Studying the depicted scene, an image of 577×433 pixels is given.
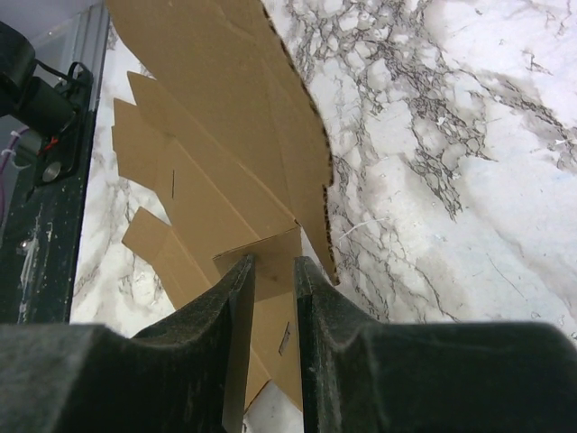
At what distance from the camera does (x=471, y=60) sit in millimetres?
315

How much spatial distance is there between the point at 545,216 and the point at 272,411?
237mm

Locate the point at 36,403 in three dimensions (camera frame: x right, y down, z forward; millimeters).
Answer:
(-22, 16, 30)

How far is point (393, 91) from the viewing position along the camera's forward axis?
13.04 inches

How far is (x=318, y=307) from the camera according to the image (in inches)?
3.53

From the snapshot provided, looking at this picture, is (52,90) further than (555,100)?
Yes

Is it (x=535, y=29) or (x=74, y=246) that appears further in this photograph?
(x=74, y=246)

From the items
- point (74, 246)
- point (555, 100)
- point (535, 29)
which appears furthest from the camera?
point (74, 246)

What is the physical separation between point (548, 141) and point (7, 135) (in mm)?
709

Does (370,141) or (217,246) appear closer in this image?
(217,246)

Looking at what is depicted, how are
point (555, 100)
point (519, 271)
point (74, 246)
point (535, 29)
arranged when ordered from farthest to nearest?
point (74, 246) > point (535, 29) > point (555, 100) > point (519, 271)

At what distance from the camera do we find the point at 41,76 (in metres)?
0.582

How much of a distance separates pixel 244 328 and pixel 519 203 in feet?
0.762

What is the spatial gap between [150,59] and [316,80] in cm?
19.4

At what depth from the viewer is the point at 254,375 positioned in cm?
25.8

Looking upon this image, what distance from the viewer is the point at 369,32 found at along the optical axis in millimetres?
374

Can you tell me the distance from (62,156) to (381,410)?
1.798 feet

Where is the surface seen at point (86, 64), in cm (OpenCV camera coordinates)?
(-33.0, -24.9, 56.8)

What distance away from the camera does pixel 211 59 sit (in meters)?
0.142

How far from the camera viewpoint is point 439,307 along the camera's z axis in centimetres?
24.4

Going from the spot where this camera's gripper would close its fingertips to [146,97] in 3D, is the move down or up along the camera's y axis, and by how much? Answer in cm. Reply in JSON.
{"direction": "up", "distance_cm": 11.1}

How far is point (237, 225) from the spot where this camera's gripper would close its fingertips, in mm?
87

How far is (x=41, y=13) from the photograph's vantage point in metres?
0.645

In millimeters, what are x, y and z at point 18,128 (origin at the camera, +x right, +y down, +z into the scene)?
(-429, -141, 553)

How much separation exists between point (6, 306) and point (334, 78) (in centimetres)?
44.1

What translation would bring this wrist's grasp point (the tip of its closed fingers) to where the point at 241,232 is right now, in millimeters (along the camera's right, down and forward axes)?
(-25, -9, 79)

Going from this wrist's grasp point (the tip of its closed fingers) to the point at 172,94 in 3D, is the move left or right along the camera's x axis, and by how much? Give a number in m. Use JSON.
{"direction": "left", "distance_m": 0.069}
